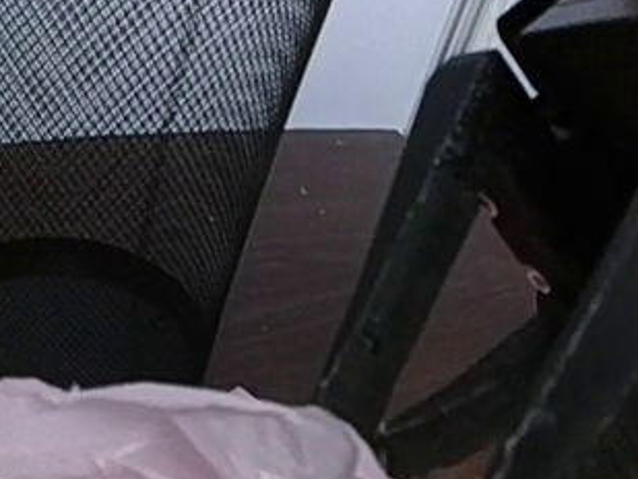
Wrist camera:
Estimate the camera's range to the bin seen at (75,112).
I'd say 227 millimetres.
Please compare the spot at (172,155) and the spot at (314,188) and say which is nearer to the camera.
The spot at (172,155), it seems.
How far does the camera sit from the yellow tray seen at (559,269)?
No yellow tray in view, so I can't say.
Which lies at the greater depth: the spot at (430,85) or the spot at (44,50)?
Looks like the spot at (44,50).
